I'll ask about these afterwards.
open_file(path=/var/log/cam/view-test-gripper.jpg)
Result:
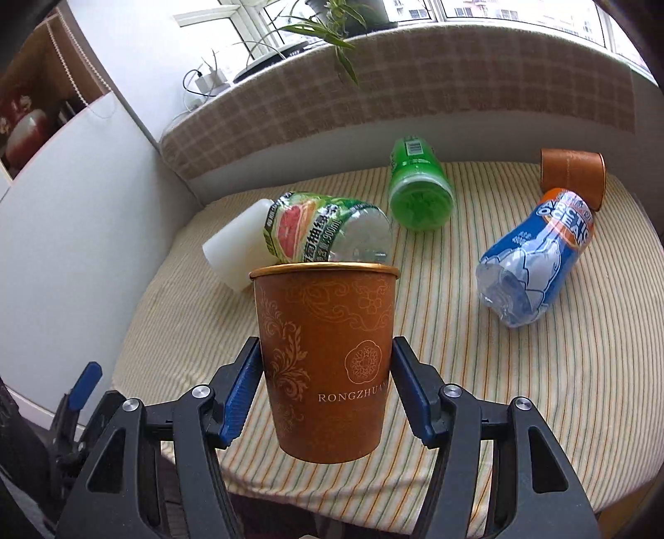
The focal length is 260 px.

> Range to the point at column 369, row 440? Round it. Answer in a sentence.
The camera sees the point at column 369, row 440 at a depth of 9 centimetres.
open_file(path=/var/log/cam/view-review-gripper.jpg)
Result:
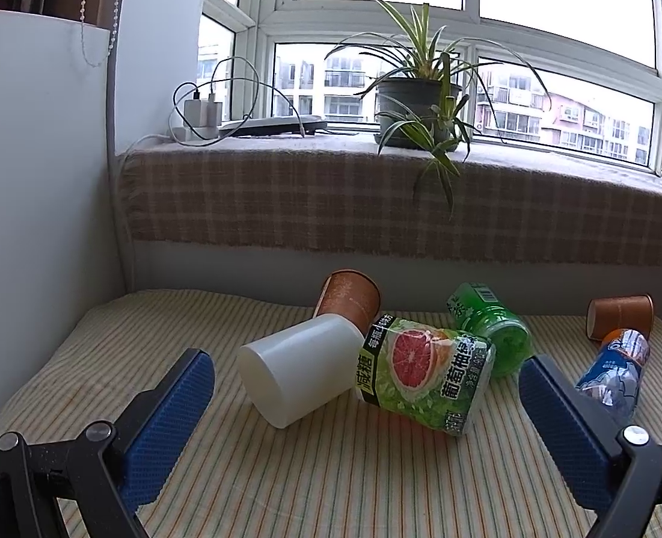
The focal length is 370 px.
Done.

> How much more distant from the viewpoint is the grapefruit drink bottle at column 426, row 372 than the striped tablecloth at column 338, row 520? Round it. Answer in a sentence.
In this image, the grapefruit drink bottle at column 426, row 372 is behind the striped tablecloth at column 338, row 520 by roughly 5 centimetres.
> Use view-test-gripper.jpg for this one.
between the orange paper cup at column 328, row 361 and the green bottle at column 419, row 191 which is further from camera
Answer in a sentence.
Between the green bottle at column 419, row 191 and the orange paper cup at column 328, row 361, the one that lies farther from the camera is the green bottle.
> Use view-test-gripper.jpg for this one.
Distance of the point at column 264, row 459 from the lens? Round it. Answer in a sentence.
The camera is separated from the point at column 264, row 459 by 17 centimetres.
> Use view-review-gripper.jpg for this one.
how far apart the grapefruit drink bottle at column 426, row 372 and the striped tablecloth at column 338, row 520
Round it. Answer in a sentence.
The distance from the grapefruit drink bottle at column 426, row 372 to the striped tablecloth at column 338, row 520 is 12 centimetres.
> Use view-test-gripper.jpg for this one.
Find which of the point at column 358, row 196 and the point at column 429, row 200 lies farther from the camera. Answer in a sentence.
Of the pair the point at column 358, row 196 and the point at column 429, row 200, the one farther out is the point at column 358, row 196.
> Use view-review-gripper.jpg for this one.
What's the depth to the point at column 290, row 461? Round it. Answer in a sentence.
From where the picture was taken, the point at column 290, row 461 is about 25 centimetres away.
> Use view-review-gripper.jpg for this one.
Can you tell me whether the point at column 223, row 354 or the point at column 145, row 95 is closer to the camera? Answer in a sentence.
Comparing the point at column 223, row 354 with the point at column 145, row 95, the nearer to the camera is the point at column 223, row 354.
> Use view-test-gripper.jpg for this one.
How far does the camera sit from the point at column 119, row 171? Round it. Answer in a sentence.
Measured from the camera, the point at column 119, row 171 is 37 centimetres away.
